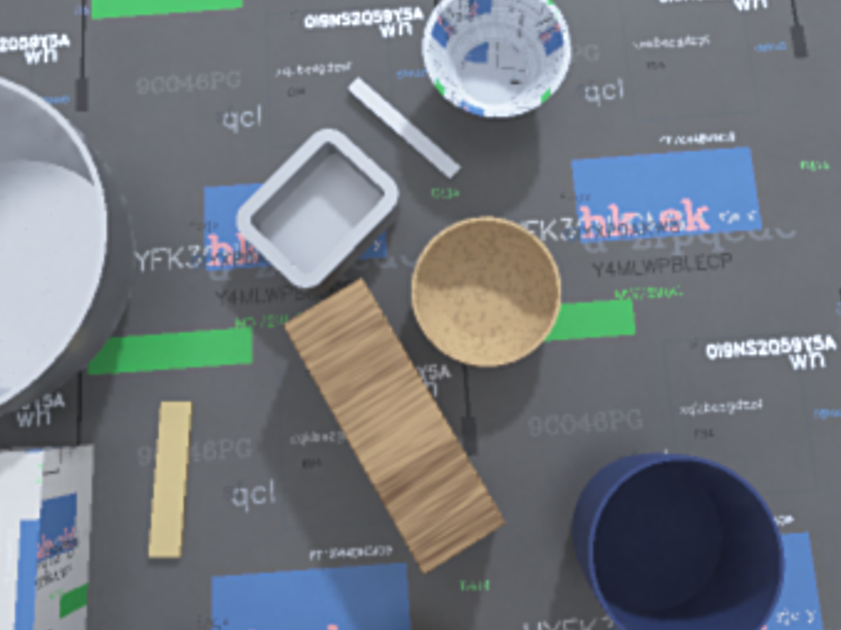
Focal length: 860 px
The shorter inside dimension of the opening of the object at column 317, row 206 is 4.9cm.
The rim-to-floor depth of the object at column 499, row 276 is 2.9cm.
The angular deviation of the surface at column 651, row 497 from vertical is 90°.
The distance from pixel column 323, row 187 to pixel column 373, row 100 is 6.3cm.
